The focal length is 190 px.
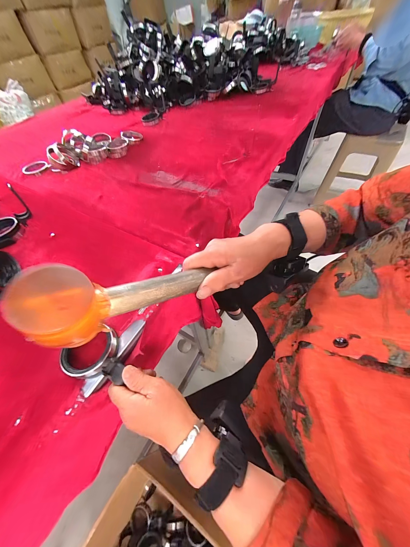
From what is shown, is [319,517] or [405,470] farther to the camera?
[319,517]

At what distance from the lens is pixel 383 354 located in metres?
0.155

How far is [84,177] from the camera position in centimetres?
56.2

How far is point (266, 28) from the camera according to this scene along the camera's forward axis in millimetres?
1234

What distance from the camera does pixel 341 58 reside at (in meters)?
1.049

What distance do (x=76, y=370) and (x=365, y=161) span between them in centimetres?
190.2

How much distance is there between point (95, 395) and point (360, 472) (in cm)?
27.5

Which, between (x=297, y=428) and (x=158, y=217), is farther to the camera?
(x=158, y=217)

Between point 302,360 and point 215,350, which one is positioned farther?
point 215,350

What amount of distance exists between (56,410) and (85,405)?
1.42 inches

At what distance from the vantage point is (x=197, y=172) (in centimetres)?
51.9

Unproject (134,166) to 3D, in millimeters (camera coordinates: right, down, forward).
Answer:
(-214, -326, 582)

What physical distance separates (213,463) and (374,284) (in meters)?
0.248

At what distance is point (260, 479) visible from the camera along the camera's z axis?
205 millimetres

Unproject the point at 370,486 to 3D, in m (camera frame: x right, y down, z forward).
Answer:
(0.107, 0.138, 0.124)

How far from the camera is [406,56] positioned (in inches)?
32.07

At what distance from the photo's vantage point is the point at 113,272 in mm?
362

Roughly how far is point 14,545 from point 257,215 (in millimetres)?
1740

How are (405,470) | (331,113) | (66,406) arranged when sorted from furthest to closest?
(331,113), (66,406), (405,470)

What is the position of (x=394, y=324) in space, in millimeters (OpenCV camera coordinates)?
(168, 46, 170)

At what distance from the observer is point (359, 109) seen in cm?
106.4

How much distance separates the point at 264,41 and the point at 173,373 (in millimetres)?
2002

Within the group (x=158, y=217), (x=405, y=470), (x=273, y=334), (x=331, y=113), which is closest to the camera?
(x=405, y=470)
